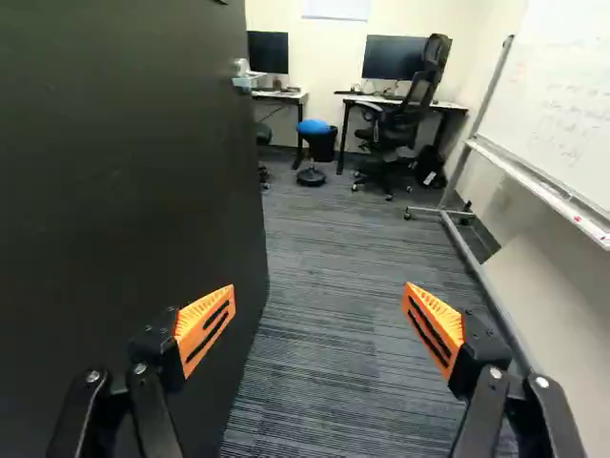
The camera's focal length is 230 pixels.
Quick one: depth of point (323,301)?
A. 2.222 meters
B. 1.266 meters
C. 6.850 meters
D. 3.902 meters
B
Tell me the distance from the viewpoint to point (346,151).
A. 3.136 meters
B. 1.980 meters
A
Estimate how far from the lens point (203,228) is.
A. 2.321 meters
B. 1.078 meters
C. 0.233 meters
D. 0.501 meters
D
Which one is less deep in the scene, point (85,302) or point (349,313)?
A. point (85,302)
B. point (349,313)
A
